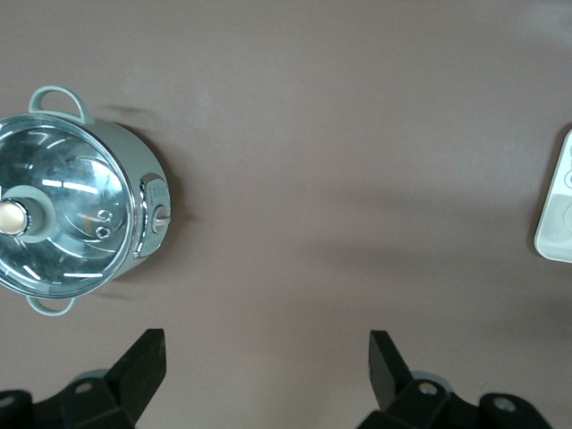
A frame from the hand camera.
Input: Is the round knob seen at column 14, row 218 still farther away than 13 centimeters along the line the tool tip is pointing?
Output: Yes.
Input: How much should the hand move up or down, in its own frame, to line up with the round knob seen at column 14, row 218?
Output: Up: 4.2 centimeters.
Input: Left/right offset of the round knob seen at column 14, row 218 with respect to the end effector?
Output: Left: 30.1 centimeters.
